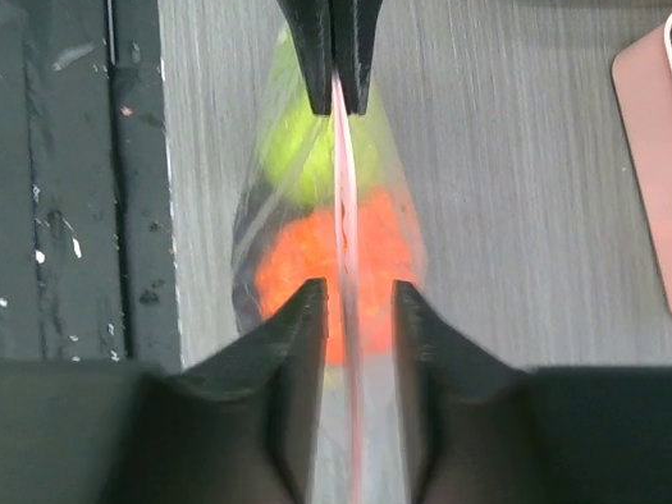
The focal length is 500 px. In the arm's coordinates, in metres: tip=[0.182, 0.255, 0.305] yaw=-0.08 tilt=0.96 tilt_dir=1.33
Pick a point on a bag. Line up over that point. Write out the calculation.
Bag: pixel (283, 246)
Spot straight below the gripper: (285, 275)
Gap right in the picture ≈ -0.015 m
Gap up in the picture ≈ 0.018 m
Picture right, in the arm's axes = (cos(yaw), sin(yaw)) = (cos(-0.08), sin(-0.08)) = (0.997, -0.080)
Picture up, in the arm's axes = (-sin(yaw), cos(yaw)) = (0.080, 0.997)
Move = gap right * picture right + gap up * picture up = -0.015 * (0.997, -0.080) + 0.018 * (0.080, 0.997) = (-0.014, 0.019) m
Target = tip + move = (0.182, 0.255) + (-0.014, 0.019) = (0.168, 0.274) m
Distance to move = sqrt((-0.014)^2 + 0.019^2) = 0.024 m
Lined up to begin with (within 0.02 m)? 0.024 >= 0.02, so no
